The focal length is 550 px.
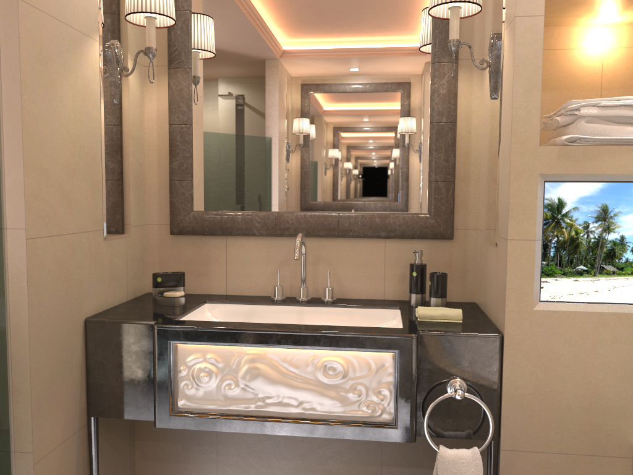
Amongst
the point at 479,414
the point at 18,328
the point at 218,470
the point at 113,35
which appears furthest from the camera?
the point at 218,470

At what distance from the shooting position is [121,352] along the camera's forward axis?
1.78 m

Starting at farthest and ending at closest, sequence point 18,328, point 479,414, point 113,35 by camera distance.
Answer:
point 113,35 > point 479,414 > point 18,328

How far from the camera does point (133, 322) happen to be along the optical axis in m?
1.77

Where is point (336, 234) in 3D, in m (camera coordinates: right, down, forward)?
(0.08, -0.01, 2.14)

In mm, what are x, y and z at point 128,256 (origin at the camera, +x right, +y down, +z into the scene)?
(-723, 75, 2105)

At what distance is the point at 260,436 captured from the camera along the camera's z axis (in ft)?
6.97

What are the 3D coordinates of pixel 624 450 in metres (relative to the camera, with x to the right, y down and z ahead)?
(0.91, 0.63, 1.62)

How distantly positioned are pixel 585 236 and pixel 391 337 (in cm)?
64

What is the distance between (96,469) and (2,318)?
214cm

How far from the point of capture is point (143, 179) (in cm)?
223

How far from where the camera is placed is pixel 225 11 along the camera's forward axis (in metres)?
2.14

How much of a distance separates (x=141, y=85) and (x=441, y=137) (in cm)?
120

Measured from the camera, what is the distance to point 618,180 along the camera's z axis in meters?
1.58

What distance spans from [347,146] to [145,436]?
1.40 m

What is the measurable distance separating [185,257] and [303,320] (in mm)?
570

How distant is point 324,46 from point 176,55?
582 millimetres

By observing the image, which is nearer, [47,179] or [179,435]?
[47,179]

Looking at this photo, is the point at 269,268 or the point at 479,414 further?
the point at 269,268

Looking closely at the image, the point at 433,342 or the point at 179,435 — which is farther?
the point at 179,435

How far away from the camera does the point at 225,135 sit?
218 cm

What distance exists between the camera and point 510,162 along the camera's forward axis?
1.60m

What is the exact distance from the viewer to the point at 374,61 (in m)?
2.09
